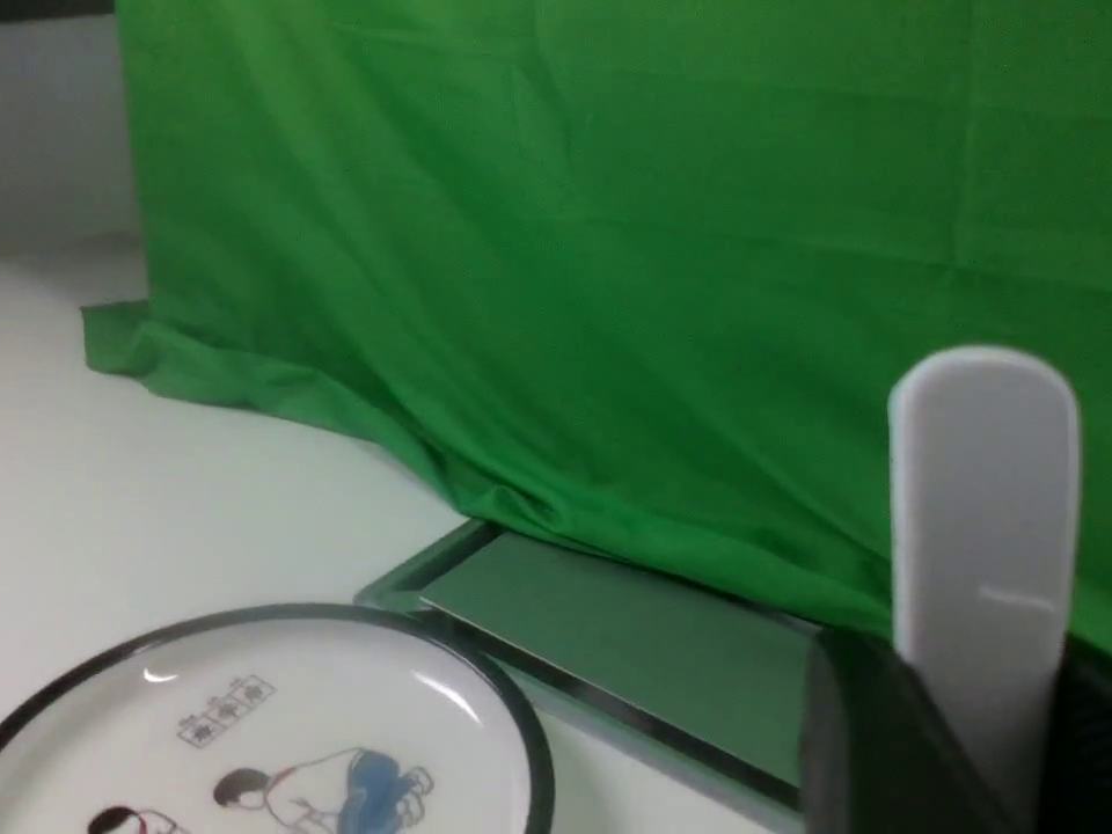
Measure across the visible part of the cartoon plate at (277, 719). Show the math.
True span ≈ 18.1 cm
Edge pixels: (7, 719), (535, 719)
Span in the image = 535 - 7 = 528 px
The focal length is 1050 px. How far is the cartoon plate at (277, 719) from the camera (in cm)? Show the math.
Distance = focal length · true span / span in the image = 1050 · 18.1 / 528 = 36.0 cm
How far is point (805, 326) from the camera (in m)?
0.42
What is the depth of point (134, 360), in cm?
65.3
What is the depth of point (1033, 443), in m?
0.10
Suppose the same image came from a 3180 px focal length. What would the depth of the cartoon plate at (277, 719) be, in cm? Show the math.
Distance = focal length · true span / span in the image = 3180 · 18.1 / 528 = 109.0 cm
